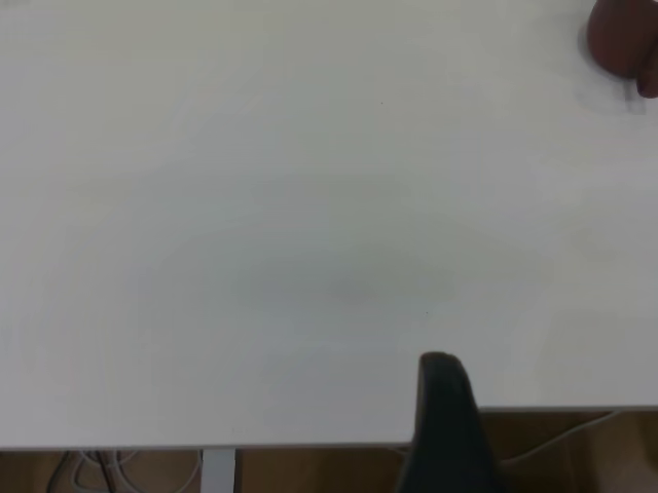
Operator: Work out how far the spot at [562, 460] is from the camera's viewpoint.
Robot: 1236 mm
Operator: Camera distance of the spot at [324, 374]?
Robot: 467 mm
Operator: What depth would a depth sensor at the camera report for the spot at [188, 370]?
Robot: 470 mm
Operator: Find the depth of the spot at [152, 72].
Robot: 585 mm
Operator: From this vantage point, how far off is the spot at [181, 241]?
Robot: 514 mm
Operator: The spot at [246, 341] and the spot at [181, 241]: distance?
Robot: 102 mm
